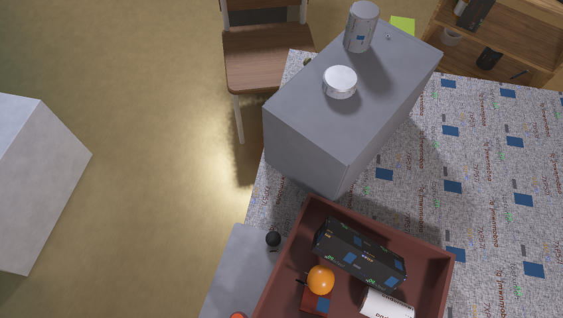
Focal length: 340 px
How far from the camera would you say point (302, 55) is? From the viewpoint of this photo, point (302, 55) is 50.3 in away.
How far from the camera would you say the box located at (315, 302) is? The estimated depth of the box located at (315, 302) from the camera is 33.2 in.
Need the farther of the ball located at (273, 238) and point (255, 144) from the camera. Of the two, the ball located at (273, 238) and point (255, 144), the farther is point (255, 144).
I want to know how far the can located at (339, 81) is from the camera. The distance from the camera to the can located at (339, 81) is 32.1 in.
What's the distance between the box located at (315, 302) and point (368, 32)? Between the box located at (315, 302) and point (368, 32), the distance is 26.6 in.
I need the actual distance from the ball located at (273, 238) to point (308, 298), not the on-screen one. A straight line from the ball located at (273, 238) to point (308, 298) would be 6.7 in long.
The can located at (339, 81) and point (346, 82): distance? A straight line from the can located at (339, 81) to point (346, 82) would be 0.7 in long.
what is distance between point (275, 267) and point (302, 55) Going straight from point (275, 267) to point (302, 55) covers 31.1 in.
